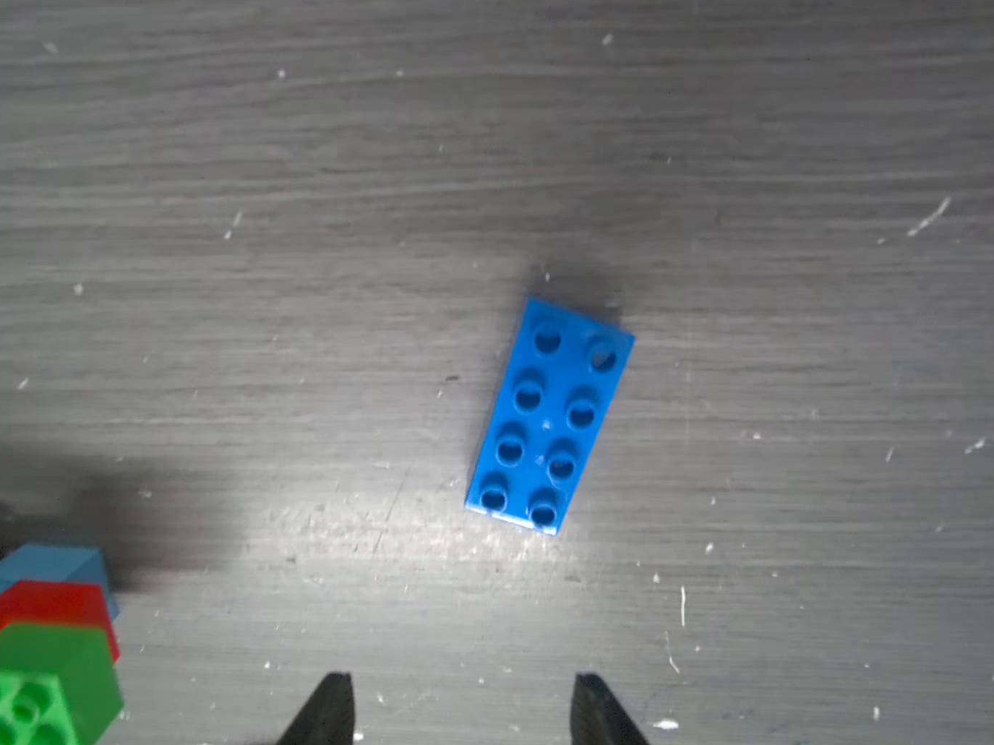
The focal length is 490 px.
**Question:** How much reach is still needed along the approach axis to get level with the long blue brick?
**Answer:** 63 mm

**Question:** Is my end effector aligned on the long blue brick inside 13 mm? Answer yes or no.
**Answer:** No

